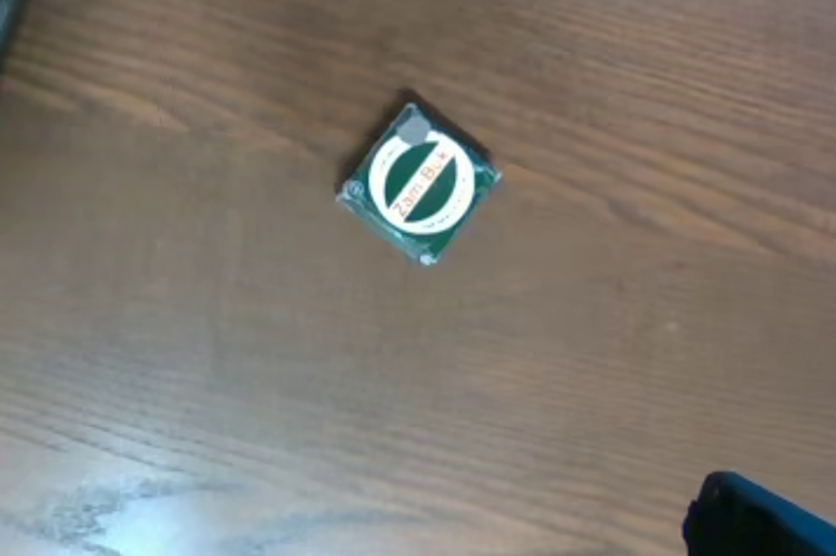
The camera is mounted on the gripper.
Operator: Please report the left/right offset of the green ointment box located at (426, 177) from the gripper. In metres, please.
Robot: right by 0.060 m
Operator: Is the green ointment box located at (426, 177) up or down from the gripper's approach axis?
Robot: down
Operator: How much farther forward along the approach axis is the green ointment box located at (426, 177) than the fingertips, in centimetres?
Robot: 31.0 cm
